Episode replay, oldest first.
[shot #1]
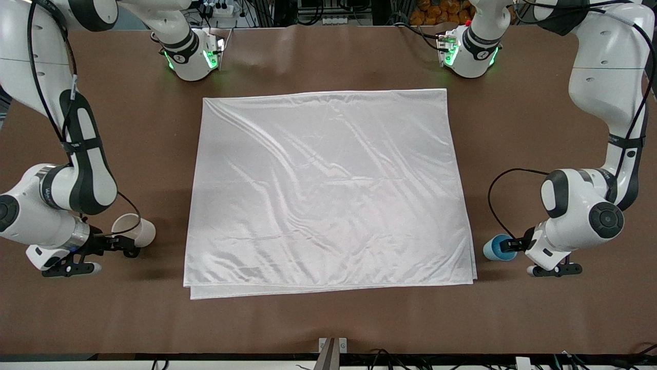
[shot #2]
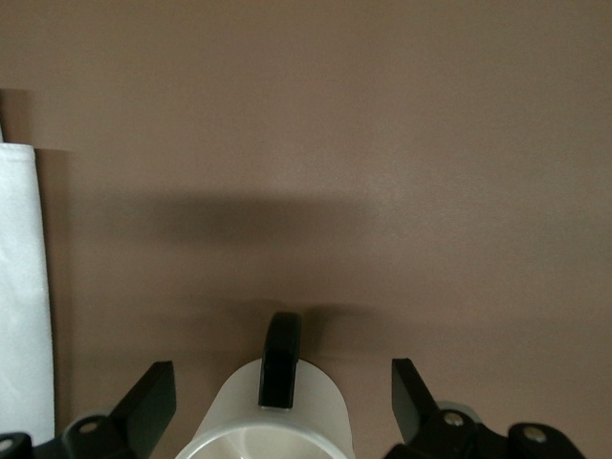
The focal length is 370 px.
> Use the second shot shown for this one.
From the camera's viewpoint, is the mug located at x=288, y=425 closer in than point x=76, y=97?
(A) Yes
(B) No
A
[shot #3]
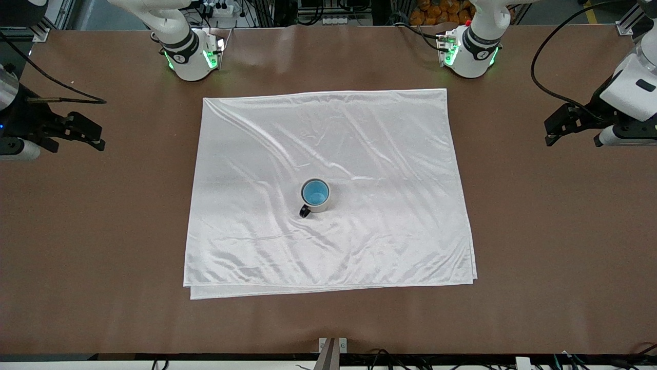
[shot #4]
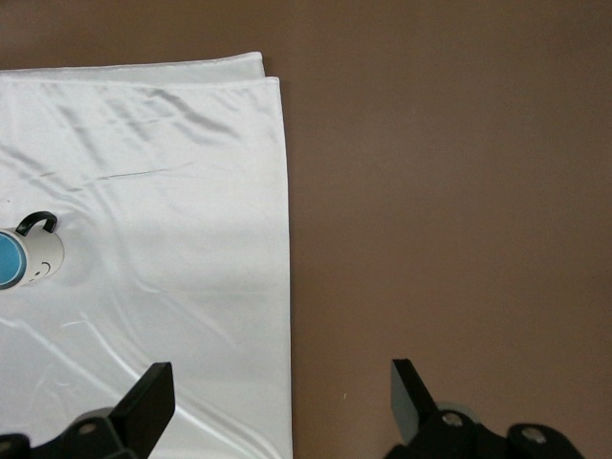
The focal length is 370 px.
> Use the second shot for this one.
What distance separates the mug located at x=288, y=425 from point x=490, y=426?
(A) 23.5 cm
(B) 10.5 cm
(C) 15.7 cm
C
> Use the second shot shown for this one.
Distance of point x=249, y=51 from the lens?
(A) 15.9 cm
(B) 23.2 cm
B
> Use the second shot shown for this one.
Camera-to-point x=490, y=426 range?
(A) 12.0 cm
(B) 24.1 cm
B
